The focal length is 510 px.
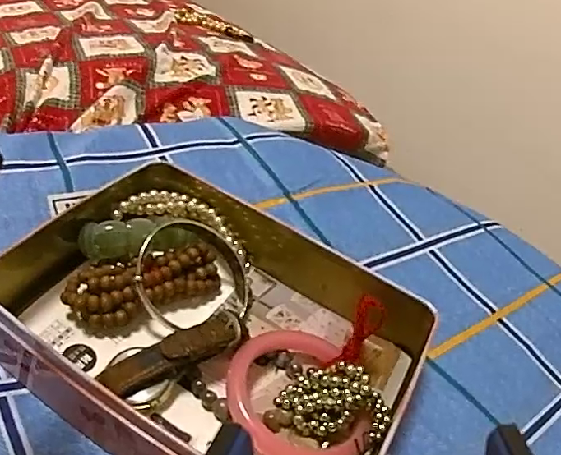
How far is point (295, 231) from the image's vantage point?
0.283m

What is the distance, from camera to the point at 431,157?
4.807 ft

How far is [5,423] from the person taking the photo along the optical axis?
193 mm

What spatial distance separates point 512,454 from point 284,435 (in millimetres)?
156

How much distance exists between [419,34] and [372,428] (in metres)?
1.399

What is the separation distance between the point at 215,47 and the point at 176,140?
292mm

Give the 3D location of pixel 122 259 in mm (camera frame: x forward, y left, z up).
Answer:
(260, 84, -15)

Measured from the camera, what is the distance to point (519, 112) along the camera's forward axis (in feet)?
4.018

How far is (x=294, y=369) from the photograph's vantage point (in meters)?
0.253

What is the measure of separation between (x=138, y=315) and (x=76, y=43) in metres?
0.413

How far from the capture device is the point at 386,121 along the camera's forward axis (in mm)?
1557

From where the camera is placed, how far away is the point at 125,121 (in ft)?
1.455

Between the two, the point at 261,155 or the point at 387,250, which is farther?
the point at 261,155

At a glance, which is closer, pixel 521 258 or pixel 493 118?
pixel 521 258

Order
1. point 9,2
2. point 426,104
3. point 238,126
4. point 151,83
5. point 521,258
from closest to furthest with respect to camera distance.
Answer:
point 521,258
point 238,126
point 151,83
point 9,2
point 426,104

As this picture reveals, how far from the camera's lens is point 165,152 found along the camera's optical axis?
380mm

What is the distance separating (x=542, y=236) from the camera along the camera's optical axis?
1.254 m

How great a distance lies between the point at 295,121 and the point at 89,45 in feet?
0.863

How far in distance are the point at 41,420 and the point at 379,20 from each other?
1539mm

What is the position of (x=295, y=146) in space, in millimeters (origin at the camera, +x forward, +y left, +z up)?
(432, -12, 70)

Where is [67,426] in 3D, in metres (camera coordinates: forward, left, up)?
(0.202, 0.101, -0.085)

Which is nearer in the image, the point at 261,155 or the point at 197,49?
the point at 261,155

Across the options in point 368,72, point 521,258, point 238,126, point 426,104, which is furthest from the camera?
point 368,72
